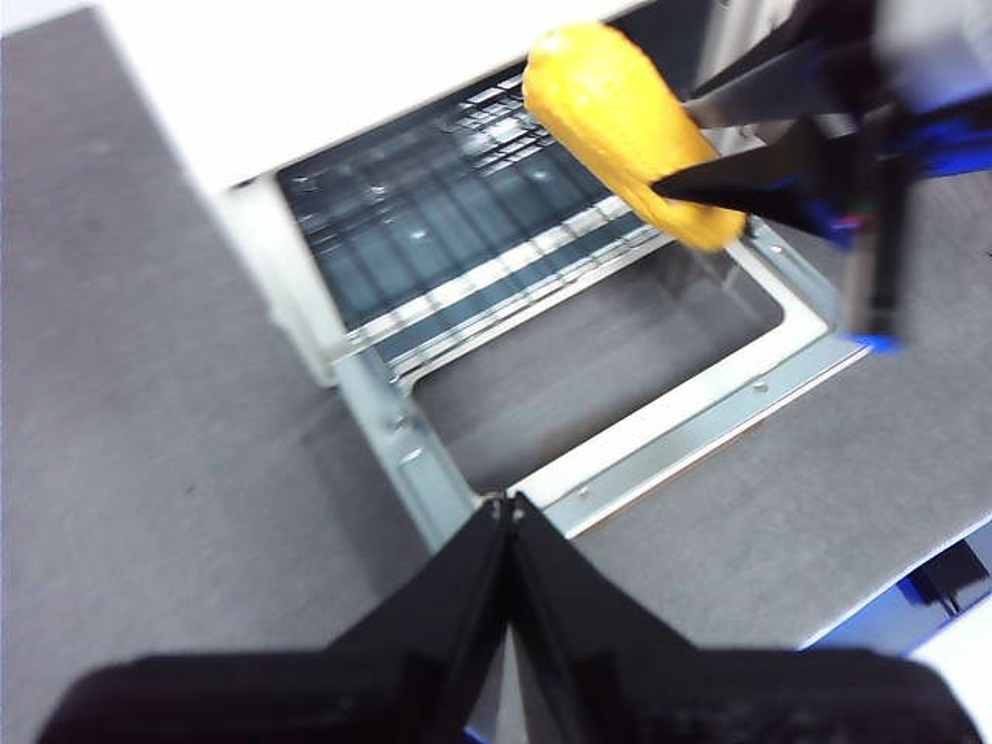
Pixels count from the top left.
Please give the horizontal and the vertical move that line up the jaws with the glossy yellow corn cob @ (x=597, y=93).
=> 1.4 in to the right and 3.0 in up, then it's aligned.
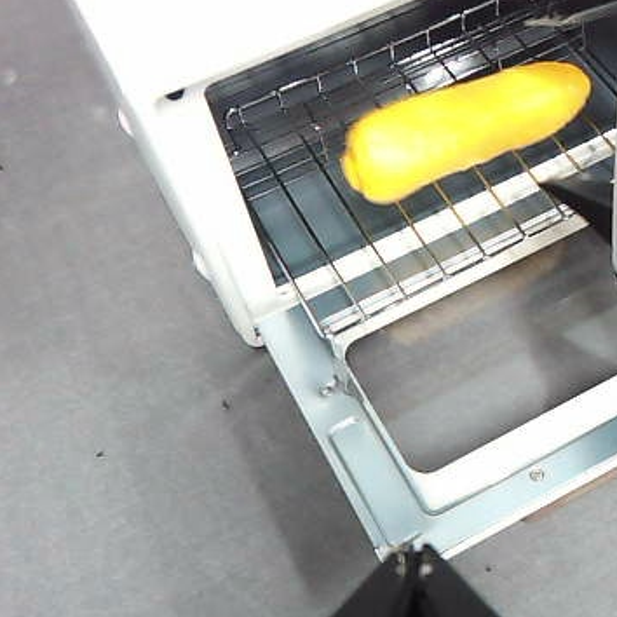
Please give the horizontal and the vertical move that line up the jaws with the glossy yellow corn cob @ (x=441, y=131).
=> 0.5 in to the right and 2.5 in up, then it's aligned.
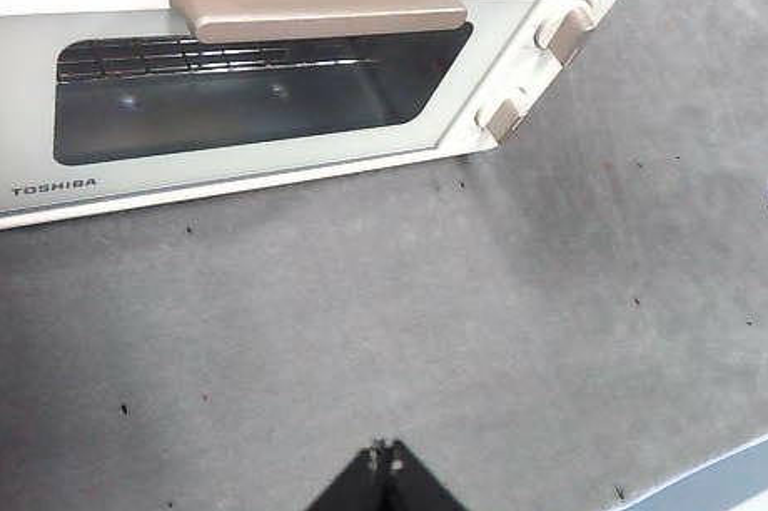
Please give the horizontal and the vertical move that line up the jaws with the brown door handle @ (x=289, y=10).
=> 1.6 in to the left and 3.1 in up, then it's aligned.
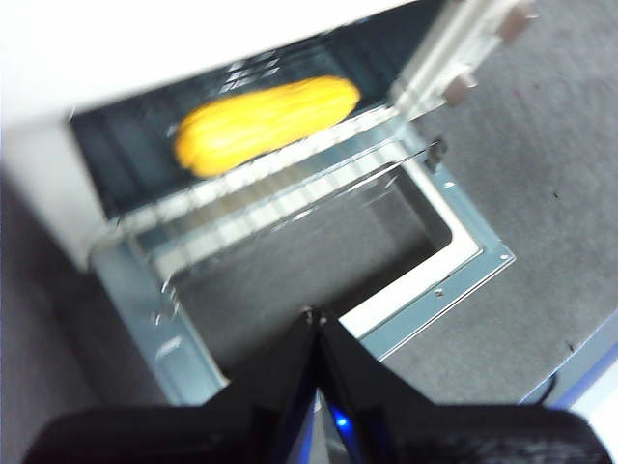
Please give the horizontal and the vertical move that line up the jaws with the glossy yellow corn cob @ (x=228, y=130).
=> 2.1 in to the left and 1.4 in up, then it's aligned.
